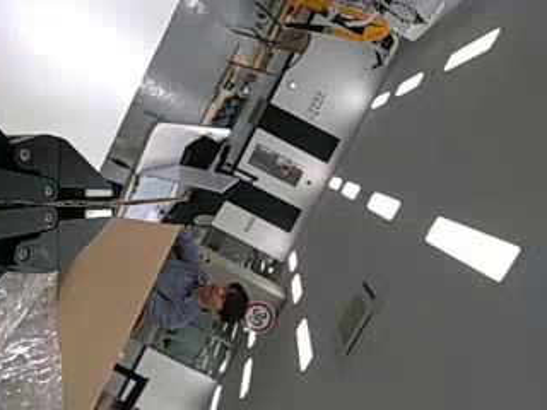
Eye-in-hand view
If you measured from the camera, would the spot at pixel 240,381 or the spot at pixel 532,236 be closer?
The spot at pixel 532,236
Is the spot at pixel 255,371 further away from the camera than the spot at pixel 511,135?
Yes
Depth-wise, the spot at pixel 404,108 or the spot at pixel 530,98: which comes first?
The spot at pixel 530,98
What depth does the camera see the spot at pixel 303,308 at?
About 6.57 meters
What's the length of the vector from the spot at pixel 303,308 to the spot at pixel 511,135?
About 4.43 meters
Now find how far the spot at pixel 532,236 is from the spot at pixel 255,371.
About 6.34 meters
